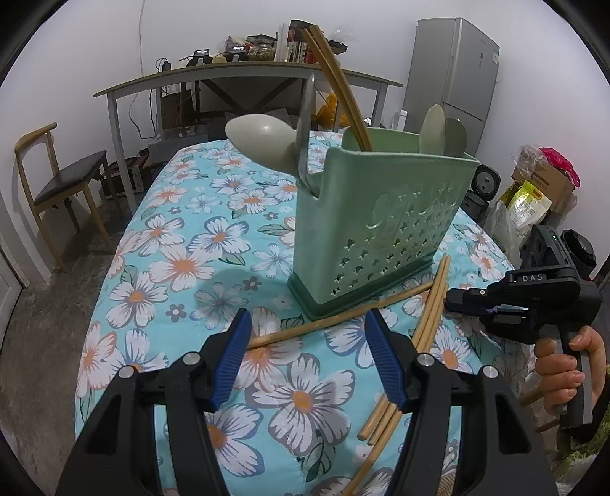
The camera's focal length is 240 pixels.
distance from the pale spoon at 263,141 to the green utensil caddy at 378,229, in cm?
They're about 9.3 centimeters apart.

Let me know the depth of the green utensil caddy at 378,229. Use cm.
15.3 centimeters, roughly.

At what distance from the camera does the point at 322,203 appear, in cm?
Somewhere near 13.4 centimeters.

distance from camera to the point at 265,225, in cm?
The camera is 27.8 centimeters from the point at 265,225.

